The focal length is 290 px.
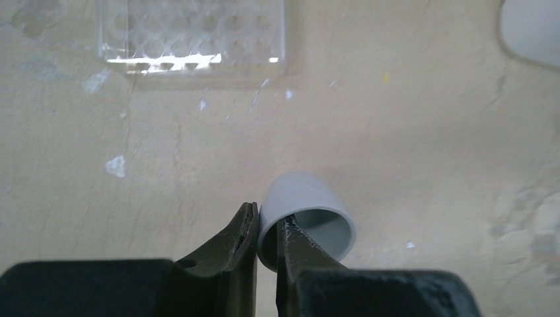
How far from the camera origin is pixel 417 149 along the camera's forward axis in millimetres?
242

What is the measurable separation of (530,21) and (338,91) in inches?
7.03

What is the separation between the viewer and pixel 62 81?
22.5 cm

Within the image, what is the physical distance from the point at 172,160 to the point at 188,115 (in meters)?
0.039

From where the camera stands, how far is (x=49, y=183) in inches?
8.82

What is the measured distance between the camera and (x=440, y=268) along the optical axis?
0.244 m

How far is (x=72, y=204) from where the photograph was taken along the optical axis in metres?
0.225

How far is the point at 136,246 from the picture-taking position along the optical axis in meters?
0.228

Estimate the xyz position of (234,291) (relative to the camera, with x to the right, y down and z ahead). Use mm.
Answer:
(-10, 27, 58)

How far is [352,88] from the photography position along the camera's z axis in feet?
0.785

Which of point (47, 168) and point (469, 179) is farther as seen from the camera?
point (469, 179)

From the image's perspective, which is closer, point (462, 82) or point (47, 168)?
point (47, 168)

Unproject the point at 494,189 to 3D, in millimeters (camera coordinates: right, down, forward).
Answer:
(184, 25, 246)

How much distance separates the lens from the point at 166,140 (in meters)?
0.230

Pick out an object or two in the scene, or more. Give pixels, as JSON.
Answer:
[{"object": "clear tube tray", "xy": [192, 39]}, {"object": "small grey cup", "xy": [307, 211]}]

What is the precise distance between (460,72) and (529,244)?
0.162 m

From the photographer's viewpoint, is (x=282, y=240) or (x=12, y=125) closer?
(x=282, y=240)

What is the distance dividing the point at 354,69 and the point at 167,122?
0.528 feet
